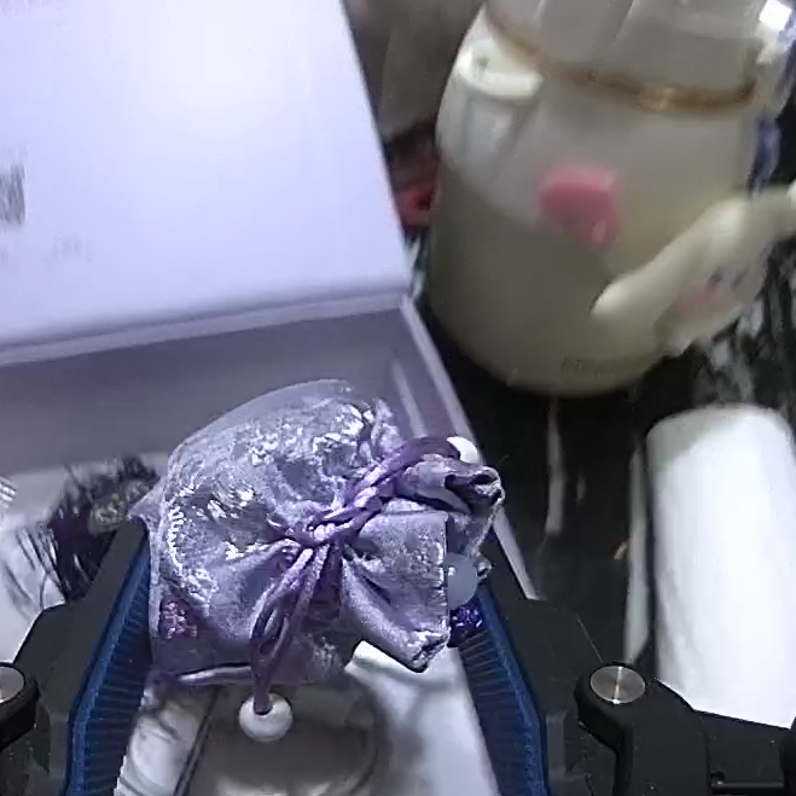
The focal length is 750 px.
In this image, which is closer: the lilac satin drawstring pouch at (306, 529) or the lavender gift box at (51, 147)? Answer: the lilac satin drawstring pouch
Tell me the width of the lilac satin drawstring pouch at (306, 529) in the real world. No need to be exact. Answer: about 49 mm
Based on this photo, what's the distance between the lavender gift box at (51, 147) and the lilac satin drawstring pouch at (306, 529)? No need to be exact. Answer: about 149 mm
